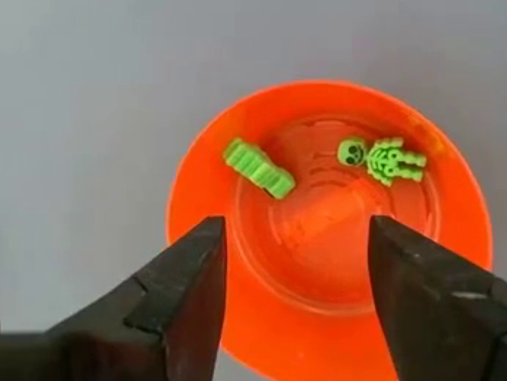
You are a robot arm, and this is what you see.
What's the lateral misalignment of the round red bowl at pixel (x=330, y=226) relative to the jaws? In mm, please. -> right 23 mm
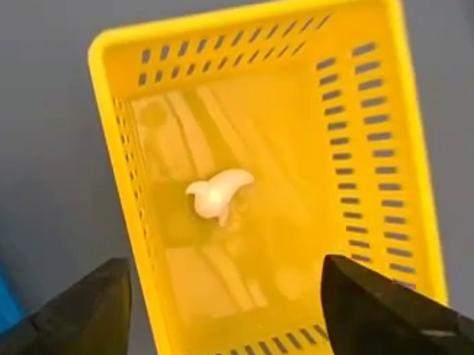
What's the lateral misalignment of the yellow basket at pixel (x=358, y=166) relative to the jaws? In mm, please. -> right 67 mm
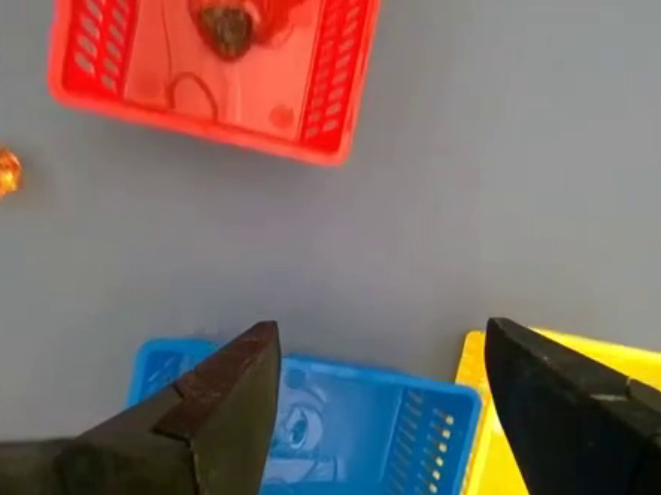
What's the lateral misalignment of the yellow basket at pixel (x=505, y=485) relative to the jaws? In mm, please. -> right 94 mm
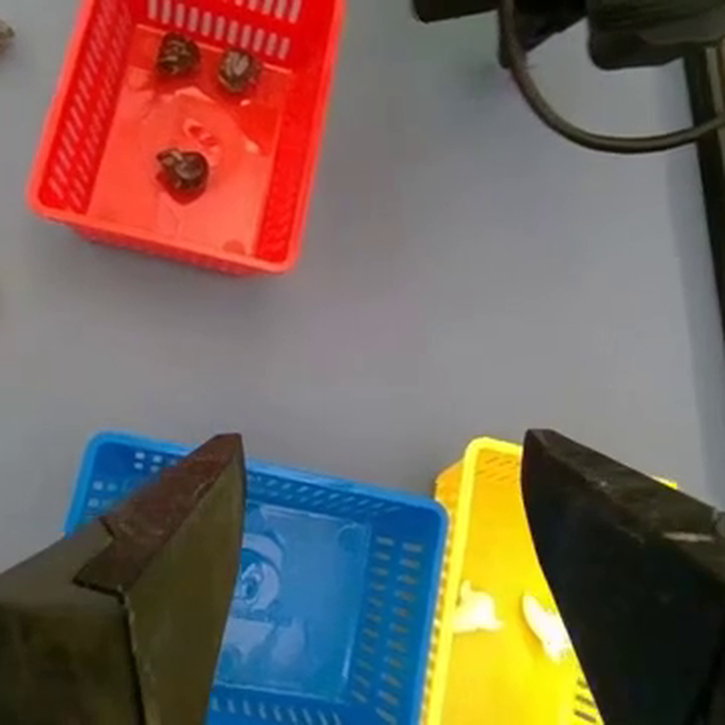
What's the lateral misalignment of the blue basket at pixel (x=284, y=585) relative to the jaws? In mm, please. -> left 27 mm
